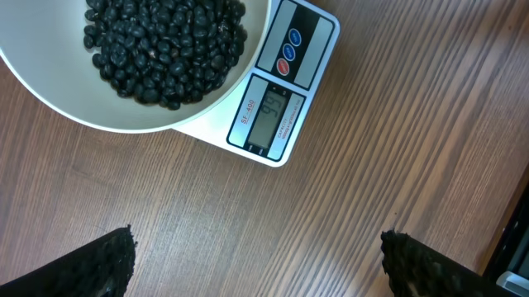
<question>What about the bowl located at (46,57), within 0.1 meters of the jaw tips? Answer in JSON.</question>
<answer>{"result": false}</answer>
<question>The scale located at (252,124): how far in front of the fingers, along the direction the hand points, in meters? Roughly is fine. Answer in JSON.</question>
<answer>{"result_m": 0.16}</answer>
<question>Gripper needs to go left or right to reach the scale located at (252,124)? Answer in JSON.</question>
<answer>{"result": "left"}</answer>
